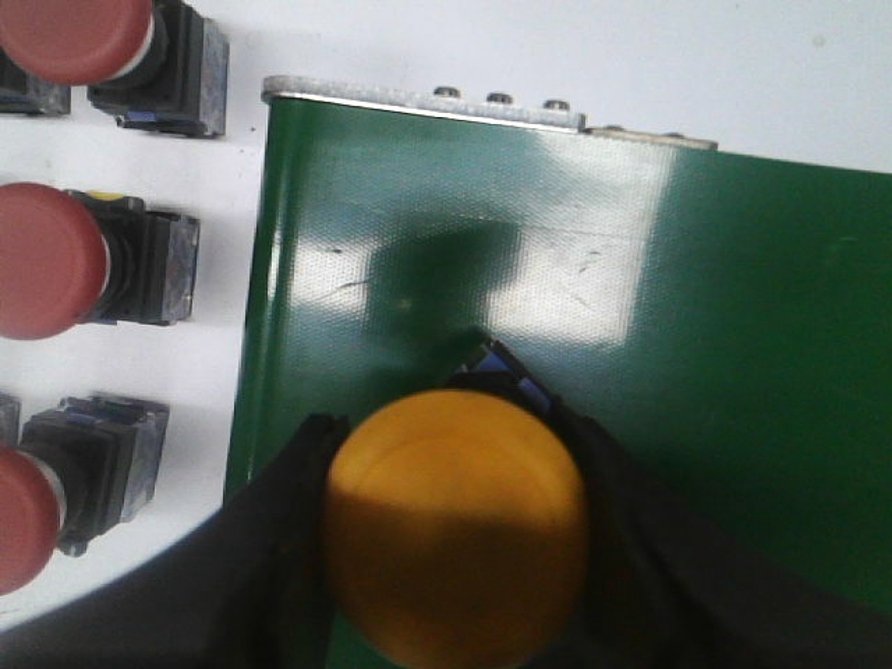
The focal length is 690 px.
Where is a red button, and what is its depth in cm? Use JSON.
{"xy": [53, 261], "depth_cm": 16.5}
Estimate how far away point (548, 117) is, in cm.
16.7
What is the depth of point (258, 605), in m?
0.07
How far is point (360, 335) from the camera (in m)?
0.17
